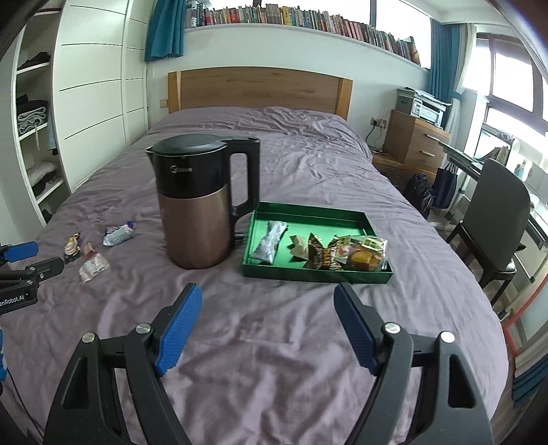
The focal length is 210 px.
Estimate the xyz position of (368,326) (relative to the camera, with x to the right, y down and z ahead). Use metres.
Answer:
(0.042, 0.040, 0.073)

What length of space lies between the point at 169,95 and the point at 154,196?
57.78 inches

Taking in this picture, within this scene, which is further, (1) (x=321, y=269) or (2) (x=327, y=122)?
(2) (x=327, y=122)

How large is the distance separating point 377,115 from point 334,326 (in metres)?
1.954

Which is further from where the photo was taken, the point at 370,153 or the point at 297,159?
the point at 370,153

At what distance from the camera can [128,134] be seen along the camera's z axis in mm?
1327

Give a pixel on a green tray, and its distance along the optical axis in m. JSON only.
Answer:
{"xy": [308, 212], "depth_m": 0.544}

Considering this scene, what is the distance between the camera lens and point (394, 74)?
126.3 centimetres

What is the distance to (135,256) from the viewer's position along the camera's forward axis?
0.389m

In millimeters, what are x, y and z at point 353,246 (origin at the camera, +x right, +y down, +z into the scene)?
(175, 35, 406)

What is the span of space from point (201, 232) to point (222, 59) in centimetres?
171.0

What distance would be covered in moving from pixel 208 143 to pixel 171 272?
0.247 metres

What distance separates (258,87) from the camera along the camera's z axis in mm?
1423

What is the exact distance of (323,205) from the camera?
0.591m

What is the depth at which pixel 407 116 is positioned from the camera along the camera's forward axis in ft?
4.240

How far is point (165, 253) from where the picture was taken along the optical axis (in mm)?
418

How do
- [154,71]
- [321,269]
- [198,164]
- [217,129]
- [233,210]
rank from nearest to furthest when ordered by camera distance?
[198,164] < [321,269] < [233,210] < [217,129] < [154,71]

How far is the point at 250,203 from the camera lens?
41.2 centimetres

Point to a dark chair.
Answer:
[496, 219]
